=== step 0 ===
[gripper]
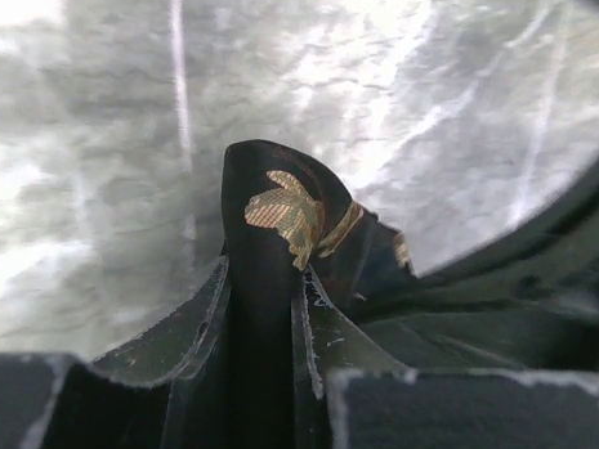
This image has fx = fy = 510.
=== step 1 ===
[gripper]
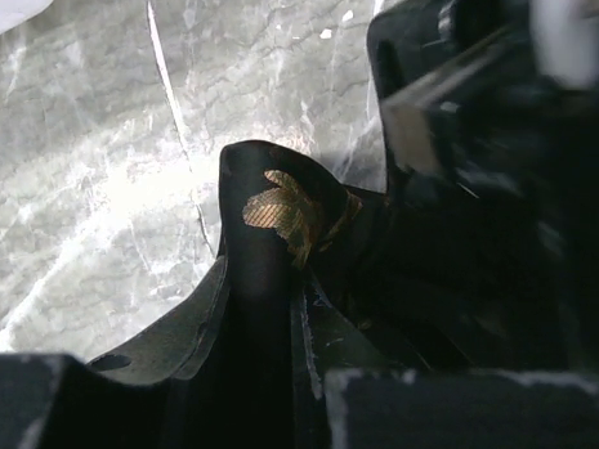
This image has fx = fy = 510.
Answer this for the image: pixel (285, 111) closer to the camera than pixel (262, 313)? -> no
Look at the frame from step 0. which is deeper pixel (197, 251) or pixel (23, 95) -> Pixel (197, 251), by depth.
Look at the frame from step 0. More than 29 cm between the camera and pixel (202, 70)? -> no
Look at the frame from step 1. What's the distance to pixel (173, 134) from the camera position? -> 21.2 cm or so.
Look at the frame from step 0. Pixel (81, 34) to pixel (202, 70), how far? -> My estimate is 3.9 cm.
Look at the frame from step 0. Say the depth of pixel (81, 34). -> Roughly 14.9 cm from the viewpoint.
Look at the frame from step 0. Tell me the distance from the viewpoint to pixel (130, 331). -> Looks like 17.1 cm.
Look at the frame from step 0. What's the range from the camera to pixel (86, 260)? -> It's 16.0 cm away.
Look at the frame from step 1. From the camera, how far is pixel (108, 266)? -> 22.3 cm or so.
